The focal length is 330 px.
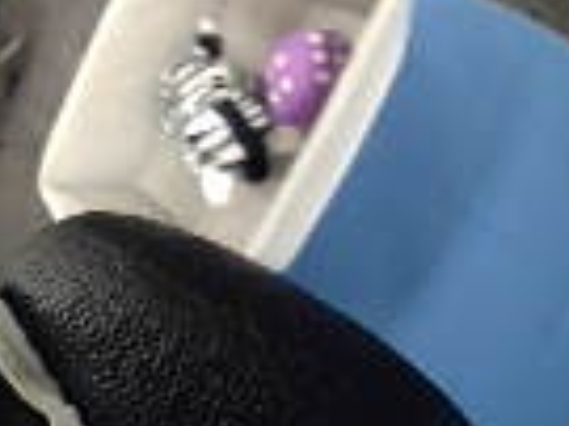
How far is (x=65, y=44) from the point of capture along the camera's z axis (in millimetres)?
1308

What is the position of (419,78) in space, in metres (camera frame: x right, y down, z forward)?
(0.160, -0.137, 0.356)

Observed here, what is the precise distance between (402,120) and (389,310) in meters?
0.20

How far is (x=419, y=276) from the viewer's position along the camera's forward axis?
37.4cm

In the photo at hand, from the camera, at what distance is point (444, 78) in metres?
0.35

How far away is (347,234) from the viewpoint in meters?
0.38

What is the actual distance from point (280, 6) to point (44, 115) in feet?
5.41

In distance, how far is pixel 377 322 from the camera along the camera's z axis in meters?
0.38

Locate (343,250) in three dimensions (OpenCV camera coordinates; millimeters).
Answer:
(65, 42, 386)

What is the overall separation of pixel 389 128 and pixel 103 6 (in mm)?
1634

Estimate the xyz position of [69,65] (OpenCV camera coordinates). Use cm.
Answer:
(-108.5, -73.8, 131.3)

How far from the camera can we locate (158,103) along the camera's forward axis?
1.165 feet

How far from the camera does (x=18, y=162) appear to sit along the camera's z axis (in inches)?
56.54

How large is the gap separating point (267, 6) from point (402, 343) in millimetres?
419

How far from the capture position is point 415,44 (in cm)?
35.2

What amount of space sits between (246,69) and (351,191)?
0.603ft

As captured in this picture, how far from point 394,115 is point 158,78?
273 millimetres

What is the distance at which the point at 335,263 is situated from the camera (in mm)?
388
